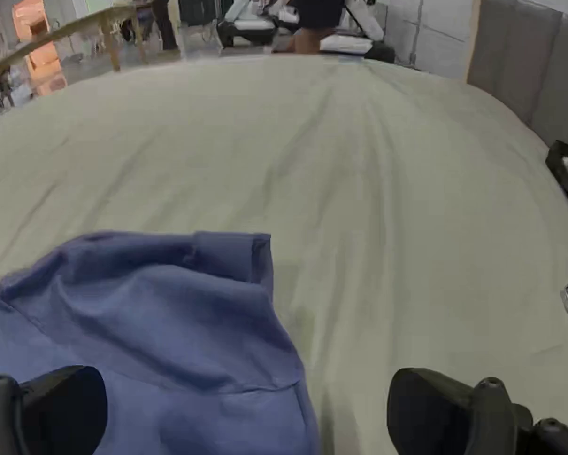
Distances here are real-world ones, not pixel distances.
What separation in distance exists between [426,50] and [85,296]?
3.192 metres

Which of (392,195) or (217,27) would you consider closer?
(392,195)

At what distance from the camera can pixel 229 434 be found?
96mm

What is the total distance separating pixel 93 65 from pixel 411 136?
5.560 meters

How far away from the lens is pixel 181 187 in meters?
0.218

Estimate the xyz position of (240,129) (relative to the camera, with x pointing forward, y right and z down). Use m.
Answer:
(0.298, -0.049, -0.116)

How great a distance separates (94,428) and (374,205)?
23.8 centimetres

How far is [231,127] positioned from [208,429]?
30.0 cm

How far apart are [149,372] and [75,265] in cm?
8.6

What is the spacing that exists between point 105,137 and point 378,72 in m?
0.604

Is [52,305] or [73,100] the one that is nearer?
[52,305]

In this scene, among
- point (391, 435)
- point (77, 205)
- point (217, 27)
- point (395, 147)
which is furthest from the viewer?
point (217, 27)

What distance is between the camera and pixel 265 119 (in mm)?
320

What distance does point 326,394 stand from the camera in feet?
0.378

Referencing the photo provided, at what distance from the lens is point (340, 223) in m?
0.197

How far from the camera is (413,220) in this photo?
0.205 m

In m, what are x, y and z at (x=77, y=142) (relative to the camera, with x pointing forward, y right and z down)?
(0.294, -0.291, -0.131)

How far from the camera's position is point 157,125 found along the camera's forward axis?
313 mm

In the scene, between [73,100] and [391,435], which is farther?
[73,100]

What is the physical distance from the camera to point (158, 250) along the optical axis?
0.146 meters

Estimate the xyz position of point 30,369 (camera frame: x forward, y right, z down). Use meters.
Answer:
(0.097, -0.156, 0.088)

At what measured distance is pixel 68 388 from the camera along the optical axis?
0.234 feet

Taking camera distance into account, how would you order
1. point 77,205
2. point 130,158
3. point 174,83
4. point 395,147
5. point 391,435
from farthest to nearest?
point 174,83 > point 395,147 > point 130,158 > point 77,205 > point 391,435
